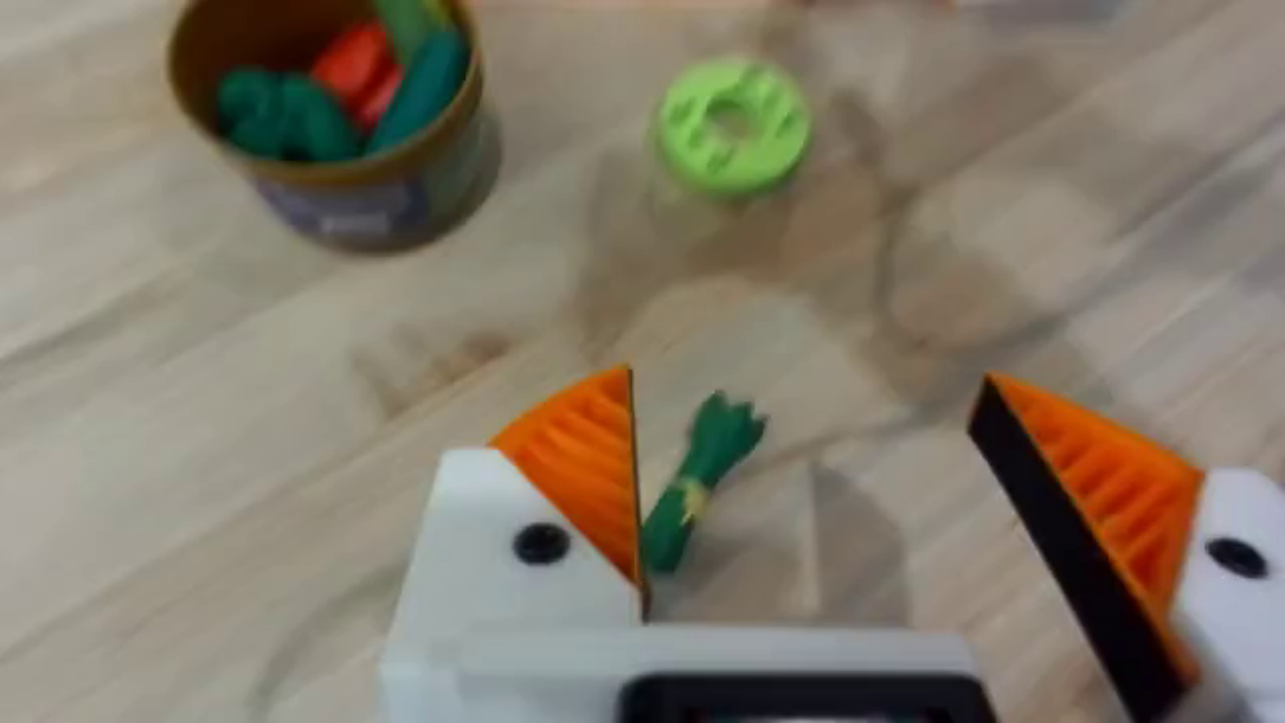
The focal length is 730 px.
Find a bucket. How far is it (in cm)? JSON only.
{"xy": [332, 121], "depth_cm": 34.7}
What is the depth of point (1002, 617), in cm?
36.7
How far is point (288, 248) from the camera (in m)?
0.405
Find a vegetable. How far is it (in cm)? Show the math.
Position in the image: (697, 483)
Edges: (653, 576), (740, 401)
Apparent size = √((740 - 653)² + (576 - 401)²) = 195 px
Physical size ≈ 9.4 cm
Distance = focal length × physical size / apparent size = 730 × 9.4 / 195 = 35.2 cm
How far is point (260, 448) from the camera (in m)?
0.371
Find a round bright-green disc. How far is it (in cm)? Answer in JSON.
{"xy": [733, 125], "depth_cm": 44.6}
